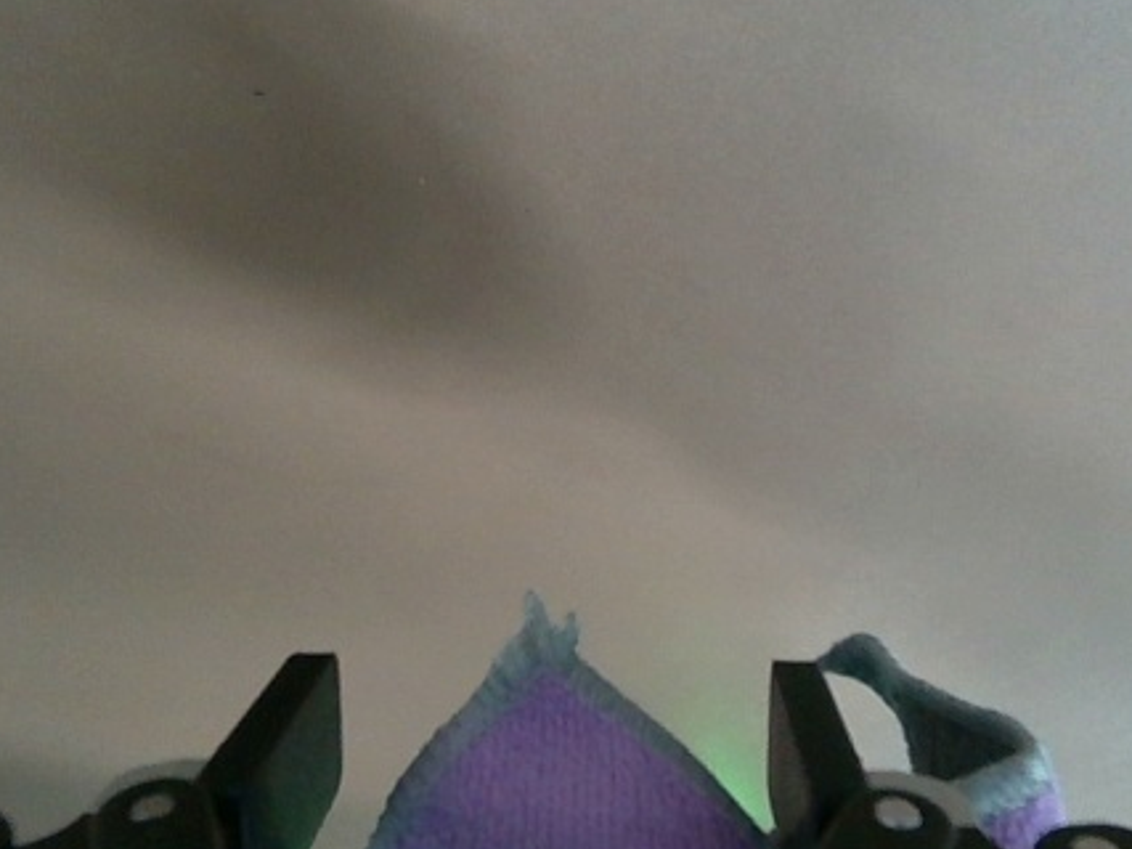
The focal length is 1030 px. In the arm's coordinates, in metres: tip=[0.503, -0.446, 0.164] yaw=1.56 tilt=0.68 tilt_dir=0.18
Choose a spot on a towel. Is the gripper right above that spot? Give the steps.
Towel: at (560, 831)
Going straight down, the gripper lands at: (543, 656)
Gap right in the picture: about -0.001 m
Gap up in the picture: about 0.011 m, after correcting for the viewing angle (in raw pixels, the point is below the landing spot)
Picture right, in the arm's axes = (cos(yaw), sin(yaw)) = (cos(1.56), sin(1.56)) = (0.011, 1.000)
Picture up, in the arm's axes = (-sin(yaw), cos(yaw)) = (-1.000, 0.011)
Move = gap right * picture right + gap up * picture up = -0.001 * (0.011, 1.000) + 0.011 * (-1.000, 0.011) = (-0.011, -0.001) m
Goal = tip + move = (0.503, -0.446) + (-0.011, -0.001) = (0.492, -0.447) m
Distance to move = sqrt((-0.011)^2 + (-0.001)^2) = 0.011 m
Lined up (within 0.02 m)? 0.011 < 0.02, so yes
